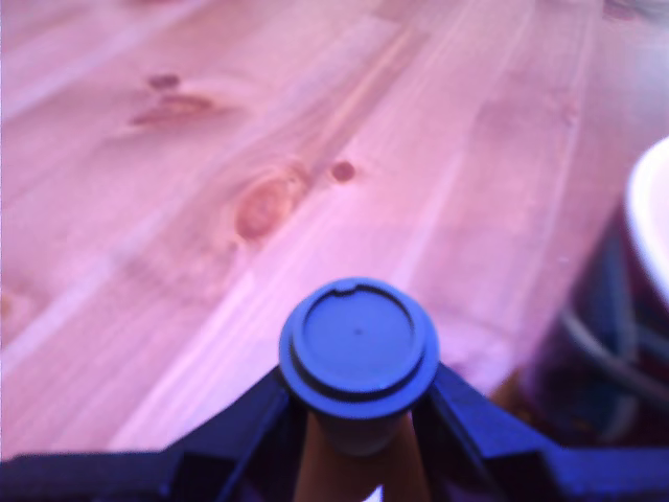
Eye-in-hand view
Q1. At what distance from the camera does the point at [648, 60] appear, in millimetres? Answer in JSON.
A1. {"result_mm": 297}

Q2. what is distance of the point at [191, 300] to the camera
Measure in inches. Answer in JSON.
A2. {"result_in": 6.2}

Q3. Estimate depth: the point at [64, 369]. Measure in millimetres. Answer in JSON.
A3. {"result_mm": 139}

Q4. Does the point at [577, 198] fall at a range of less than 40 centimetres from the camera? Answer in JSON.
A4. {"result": true}

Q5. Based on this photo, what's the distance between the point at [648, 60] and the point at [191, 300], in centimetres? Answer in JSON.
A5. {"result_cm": 31.1}

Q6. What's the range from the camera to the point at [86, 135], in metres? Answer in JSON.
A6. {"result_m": 0.209}

